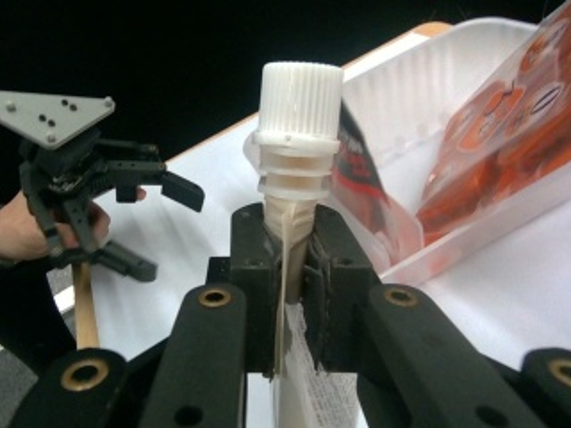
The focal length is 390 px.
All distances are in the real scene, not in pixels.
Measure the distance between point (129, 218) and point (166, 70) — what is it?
2.585 ft

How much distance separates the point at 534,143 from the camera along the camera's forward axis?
21.3 cm

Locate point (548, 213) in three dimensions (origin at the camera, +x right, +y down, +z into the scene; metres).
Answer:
(0.189, -0.001, 0.298)

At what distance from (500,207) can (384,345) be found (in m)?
0.21

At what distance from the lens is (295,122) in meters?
0.09

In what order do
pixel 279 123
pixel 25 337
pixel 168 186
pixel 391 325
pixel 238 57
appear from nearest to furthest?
pixel 391 325 < pixel 279 123 < pixel 168 186 < pixel 25 337 < pixel 238 57

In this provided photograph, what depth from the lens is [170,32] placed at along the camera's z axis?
1.02m

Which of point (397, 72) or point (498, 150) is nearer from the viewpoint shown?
point (498, 150)

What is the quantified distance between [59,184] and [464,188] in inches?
11.28

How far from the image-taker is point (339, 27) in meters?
1.31

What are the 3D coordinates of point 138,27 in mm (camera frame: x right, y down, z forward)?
(-384, -486, 973)

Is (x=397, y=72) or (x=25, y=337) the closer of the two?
(x=397, y=72)

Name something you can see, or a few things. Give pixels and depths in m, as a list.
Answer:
- spouted pouch [291, 222]: 0.089 m

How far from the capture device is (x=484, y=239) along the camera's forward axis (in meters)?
0.28

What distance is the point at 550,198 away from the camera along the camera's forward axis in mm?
283

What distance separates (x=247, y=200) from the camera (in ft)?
1.28

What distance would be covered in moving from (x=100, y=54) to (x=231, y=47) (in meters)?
0.37

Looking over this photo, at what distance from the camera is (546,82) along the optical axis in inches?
9.13
